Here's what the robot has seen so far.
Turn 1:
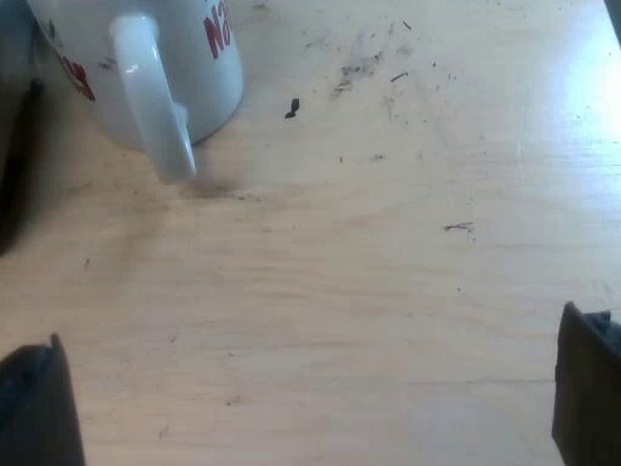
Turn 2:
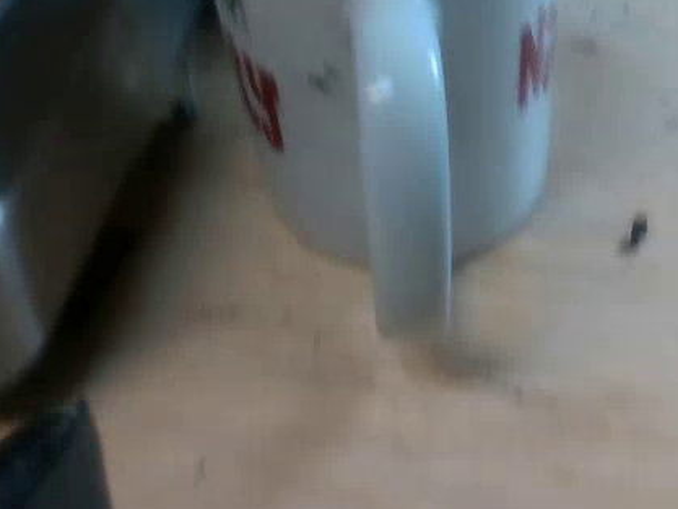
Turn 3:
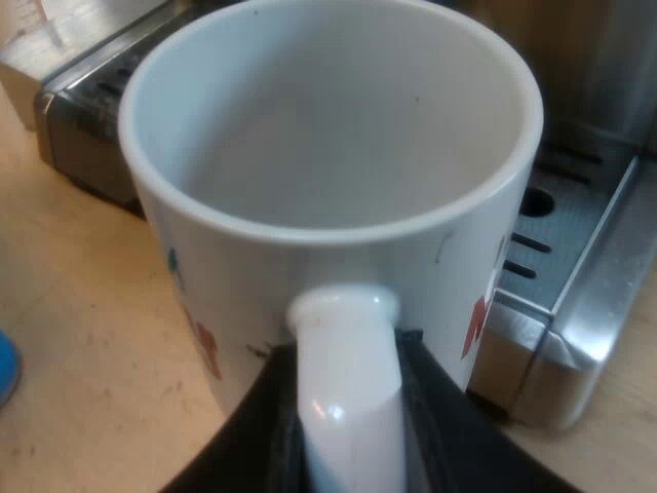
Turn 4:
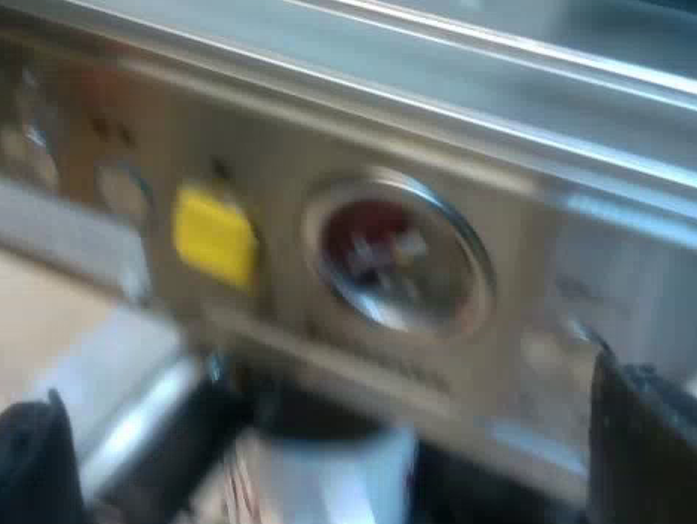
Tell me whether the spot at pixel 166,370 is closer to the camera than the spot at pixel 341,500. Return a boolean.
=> false
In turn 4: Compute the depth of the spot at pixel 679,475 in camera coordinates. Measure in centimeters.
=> 8.9cm
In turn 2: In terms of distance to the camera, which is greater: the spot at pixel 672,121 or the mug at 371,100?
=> the spot at pixel 672,121
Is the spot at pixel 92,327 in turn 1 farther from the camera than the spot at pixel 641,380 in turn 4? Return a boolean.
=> true
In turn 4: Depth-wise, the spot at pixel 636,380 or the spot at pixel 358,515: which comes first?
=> the spot at pixel 636,380
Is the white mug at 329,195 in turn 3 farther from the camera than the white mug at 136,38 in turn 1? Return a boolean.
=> false
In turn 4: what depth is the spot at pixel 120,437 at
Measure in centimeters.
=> 43.9cm
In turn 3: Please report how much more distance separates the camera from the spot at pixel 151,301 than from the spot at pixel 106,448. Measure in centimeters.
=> 5.3cm
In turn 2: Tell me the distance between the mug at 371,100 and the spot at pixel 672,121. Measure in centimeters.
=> 14.2cm
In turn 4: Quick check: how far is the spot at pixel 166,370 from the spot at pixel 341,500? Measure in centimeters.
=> 16.7cm
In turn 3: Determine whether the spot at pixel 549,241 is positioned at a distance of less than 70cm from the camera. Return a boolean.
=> true
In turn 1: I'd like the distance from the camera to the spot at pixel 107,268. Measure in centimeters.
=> 32.9cm
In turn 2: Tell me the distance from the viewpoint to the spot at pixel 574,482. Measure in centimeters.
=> 21.3cm
